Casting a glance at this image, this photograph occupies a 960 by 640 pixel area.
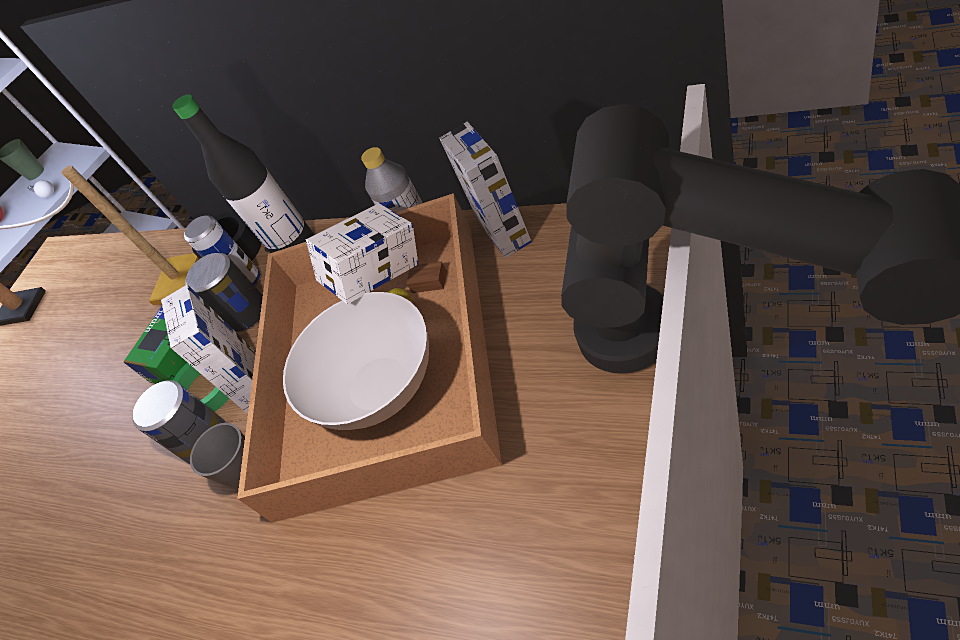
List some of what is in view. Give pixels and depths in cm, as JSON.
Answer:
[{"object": "box", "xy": [363, 252], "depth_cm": 92.8}]

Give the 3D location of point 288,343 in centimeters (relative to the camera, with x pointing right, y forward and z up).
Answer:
(-28.1, 105.3, -3.4)

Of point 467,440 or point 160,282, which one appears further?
point 160,282

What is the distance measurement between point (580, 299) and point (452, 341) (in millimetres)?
252

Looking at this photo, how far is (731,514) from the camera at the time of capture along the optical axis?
50.54 inches

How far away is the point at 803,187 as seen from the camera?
24.00 inches

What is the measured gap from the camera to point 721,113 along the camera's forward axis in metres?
1.236

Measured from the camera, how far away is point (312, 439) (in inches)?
37.12

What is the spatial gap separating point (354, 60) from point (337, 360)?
0.632 metres

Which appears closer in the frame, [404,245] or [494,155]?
[494,155]

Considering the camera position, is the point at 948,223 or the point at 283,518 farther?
the point at 283,518

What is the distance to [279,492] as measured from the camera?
832mm

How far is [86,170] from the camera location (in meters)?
1.786

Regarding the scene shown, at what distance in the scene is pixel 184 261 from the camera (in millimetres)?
1252

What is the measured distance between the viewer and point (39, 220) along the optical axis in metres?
1.144

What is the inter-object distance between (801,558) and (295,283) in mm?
1172

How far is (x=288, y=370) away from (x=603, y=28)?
0.731m

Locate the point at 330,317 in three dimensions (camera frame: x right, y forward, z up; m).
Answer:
(-0.203, 0.975, 0.003)
